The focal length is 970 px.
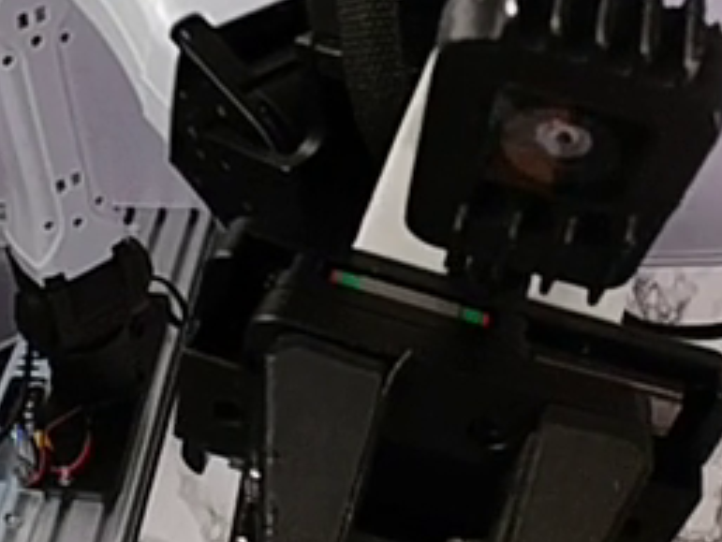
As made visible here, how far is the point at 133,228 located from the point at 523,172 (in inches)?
29.41

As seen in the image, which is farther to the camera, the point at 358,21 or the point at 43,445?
the point at 43,445

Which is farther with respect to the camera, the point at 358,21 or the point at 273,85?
the point at 273,85

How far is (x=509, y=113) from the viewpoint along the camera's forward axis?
0.116 m

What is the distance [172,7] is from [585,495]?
0.229 meters

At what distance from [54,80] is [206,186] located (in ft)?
0.774

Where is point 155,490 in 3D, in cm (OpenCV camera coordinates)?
(-13.4, 14.8, 62.6)

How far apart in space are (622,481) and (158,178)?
0.729 metres

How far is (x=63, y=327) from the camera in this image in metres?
0.581

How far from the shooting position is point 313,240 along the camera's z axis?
0.277 metres

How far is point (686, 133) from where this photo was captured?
109 millimetres

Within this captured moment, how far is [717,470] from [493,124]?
0.571 m

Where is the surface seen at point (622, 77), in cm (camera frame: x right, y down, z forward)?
(2.9, -2.1, 10.4)

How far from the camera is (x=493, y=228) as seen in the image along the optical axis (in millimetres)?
138

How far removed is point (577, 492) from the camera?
0.488ft

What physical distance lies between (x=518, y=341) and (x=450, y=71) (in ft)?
0.230

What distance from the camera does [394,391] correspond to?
0.166 meters

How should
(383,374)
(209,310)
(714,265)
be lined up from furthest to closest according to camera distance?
(714,265) > (209,310) > (383,374)

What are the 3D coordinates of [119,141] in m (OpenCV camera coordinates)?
(-0.208, -0.108, 0.812)

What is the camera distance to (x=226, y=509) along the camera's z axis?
24.16 inches

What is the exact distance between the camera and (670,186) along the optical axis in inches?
4.67

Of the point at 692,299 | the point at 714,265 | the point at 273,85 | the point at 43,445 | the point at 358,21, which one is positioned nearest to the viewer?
the point at 358,21
